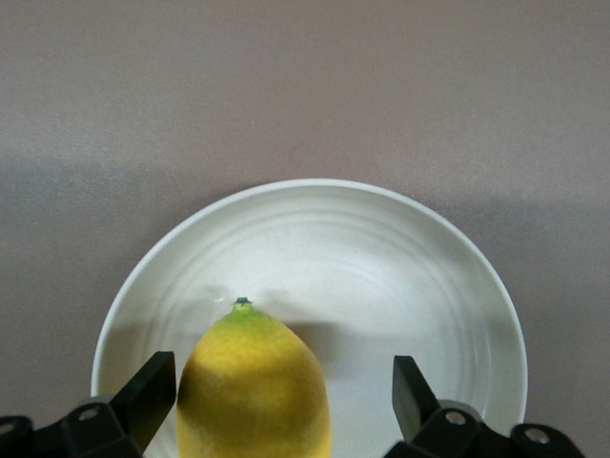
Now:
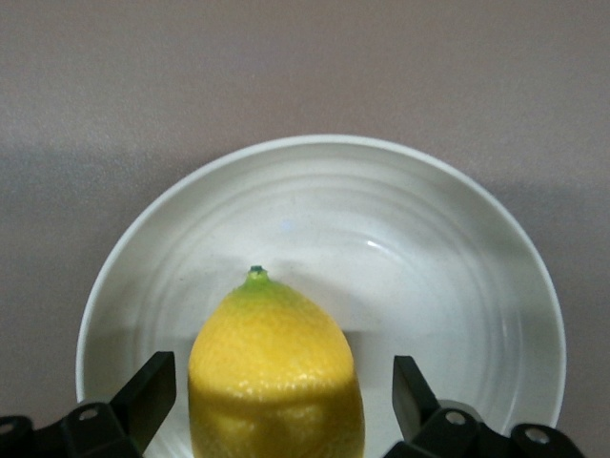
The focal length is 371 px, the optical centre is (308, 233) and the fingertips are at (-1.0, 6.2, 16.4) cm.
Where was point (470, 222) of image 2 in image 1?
[443, 253]
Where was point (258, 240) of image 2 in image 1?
[256, 267]
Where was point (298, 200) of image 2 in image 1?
[292, 232]
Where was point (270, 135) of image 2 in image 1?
[267, 173]
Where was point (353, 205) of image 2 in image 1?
[340, 237]
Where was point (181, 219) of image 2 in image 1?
[188, 250]
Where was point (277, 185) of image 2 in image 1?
[274, 219]
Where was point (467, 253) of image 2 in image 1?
[442, 279]
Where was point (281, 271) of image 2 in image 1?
[269, 299]
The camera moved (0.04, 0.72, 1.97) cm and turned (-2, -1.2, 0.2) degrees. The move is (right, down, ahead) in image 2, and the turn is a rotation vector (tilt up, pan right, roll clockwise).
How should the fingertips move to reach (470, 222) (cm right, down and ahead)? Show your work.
In image 1: (443, 253)
Lens distortion: small
Without the rotation = (443, 253) rotated by (2, 1.2, -0.2) degrees = (452, 240)
Parallax in x = 452 − 470 = -18 px
Pixels from centre = 452 − 308 = 144 px
Depth = (focal length × move right − pixels from centre × move ahead) / parallax = (371 × 0.04 − 144 × 1.97) / (-18) = (14.84 − 283.68) / (-18) = -268.84 / (-18) = 14.9 cm
Right of the camera = (x − centre x) × depth / focal length = (470 − 308) × 14.9 / 371 = 6.5 cm
Down from the camera = (y − centre y) × depth / focal length = (222 − 233) × 14.9 / 371 = -0.4 cm
From the fingertips = (right, down, depth) − fingertips = (6.5, -0.4, 14.9) − (-1.0, 6.2, 16.4) = (7.5, -6.6, -1.5) cm
Between the fingers? no
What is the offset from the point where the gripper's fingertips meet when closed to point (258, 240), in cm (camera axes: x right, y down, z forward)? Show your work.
In image 1: (256, 267)
Lens distortion: small
Without the rotation = (256, 267) rotated by (2, 1.2, -0.2) degrees = (264, 254)
Parallax in y = 254 − 240 = 14 px
Pixels from centre = 254 − 233 = 21 px
Depth = (focal length × move down − pixels from centre × move ahead) / parallax = (371 × 0.72 − 21 × 1.97) / 14 = (267.12 − 41.37) / 14 = 225.75 / 14 = 16.1 cm
Right of the camera = (x − centre x) × depth / focal length = (258 − 308) × 16.1 / 371 = -2.2 cm
Down from the camera = (y − centre y) × depth / focal length = (240 − 233) × 16.1 / 371 = 0.3 cm
From the fingertips = (right, down, depth) − fingertips = (-2.2, 0.3, 16.1) − (-1.0, 6.2, 16.4) = (-1.2, -5.9, -0.3) cm
Between the fingers? no
